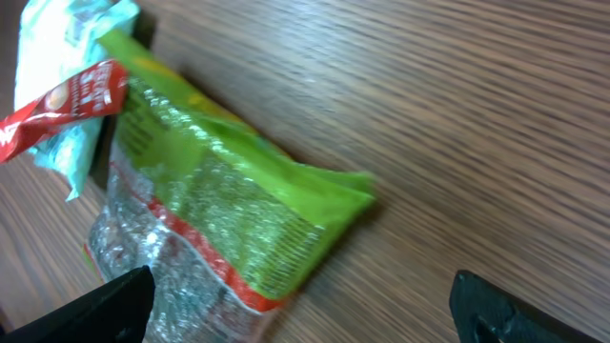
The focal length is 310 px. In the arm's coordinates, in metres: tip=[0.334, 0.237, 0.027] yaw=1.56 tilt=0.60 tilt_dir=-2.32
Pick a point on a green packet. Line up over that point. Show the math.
Green packet: at (270, 206)
Spot straight below the gripper: (343, 251)
Gap right in the picture ≈ -0.020 m
Gap up in the picture ≈ 0.021 m
Picture right, in the arm's axes = (cos(yaw), sin(yaw)) = (cos(1.56), sin(1.56)) = (0.011, 1.000)
Picture up, in the arm's axes = (-sin(yaw), cos(yaw)) = (-1.000, 0.011)
Move = gap right × picture right + gap up × picture up = -0.020 × (0.011, 1.000) + 0.021 × (-1.000, 0.011) = (-0.021, -0.020) m
Target = tip + move = (0.334, 0.237) + (-0.021, -0.020) = (0.313, 0.217) m
Length of the move = √((-0.021)² + (-0.020)²) = 0.029 m
Lined up to begin with (within 0.02 m)? 0.029 ≥ 0.02, so no
